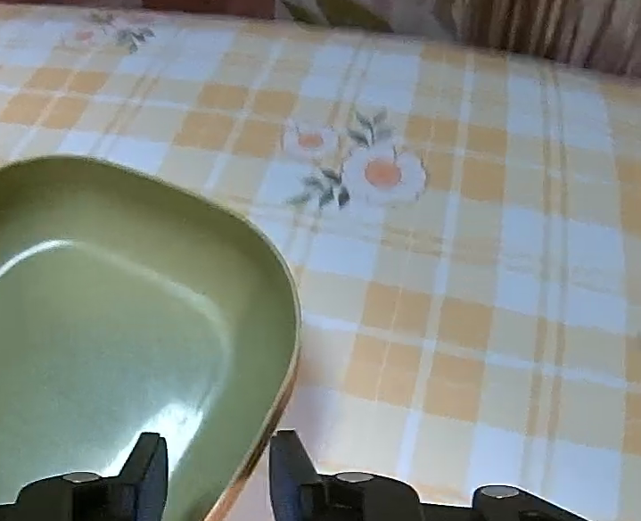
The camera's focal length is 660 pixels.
Of point column 489, row 508 and point column 438, row 439, nearest the camera position is point column 489, row 508.
Of point column 550, row 340 and point column 94, row 371, the camera is closer to point column 94, row 371.
The camera depth at point column 606, row 434 is 22.1 cm.
Point column 550, row 340 lies at a distance from point column 94, row 371 of about 16.6 cm.
In this image, the depth of point column 398, row 15 is roughly 43.7 cm.
